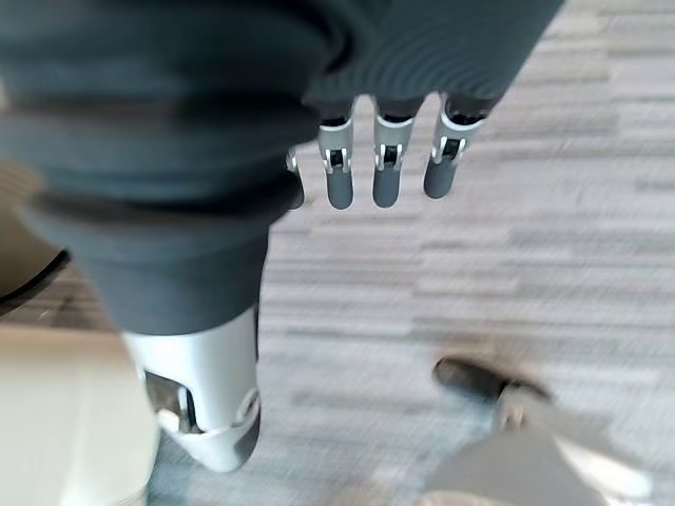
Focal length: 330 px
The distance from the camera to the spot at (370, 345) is 608mm.
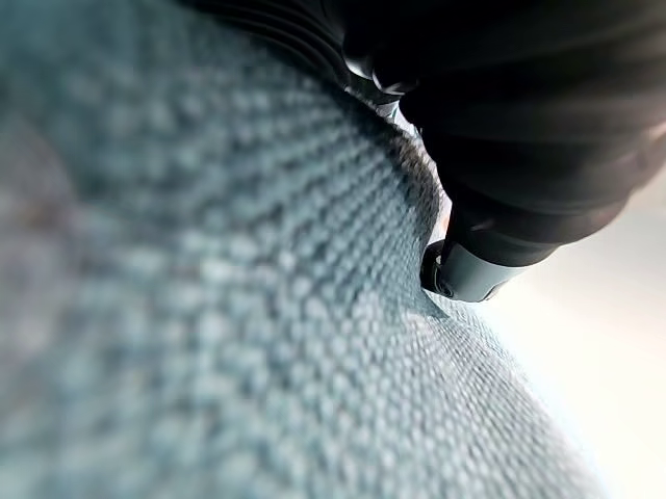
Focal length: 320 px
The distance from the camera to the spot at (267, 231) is 67mm.
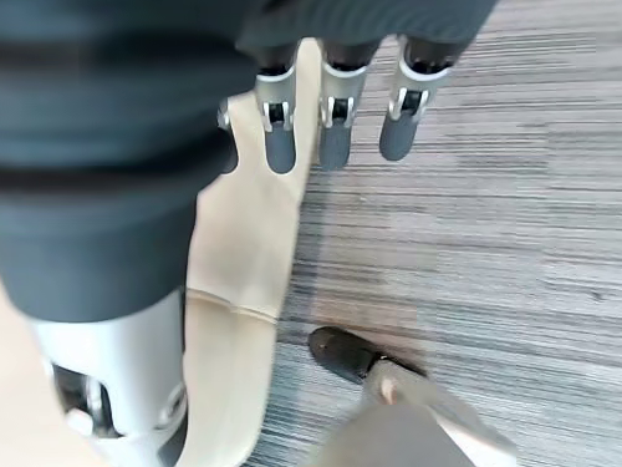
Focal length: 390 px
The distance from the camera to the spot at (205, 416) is 343mm.
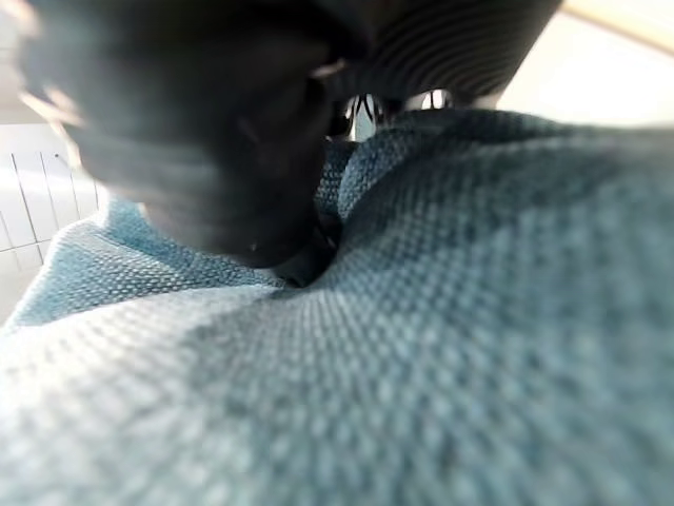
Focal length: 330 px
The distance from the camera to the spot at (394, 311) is 67mm.
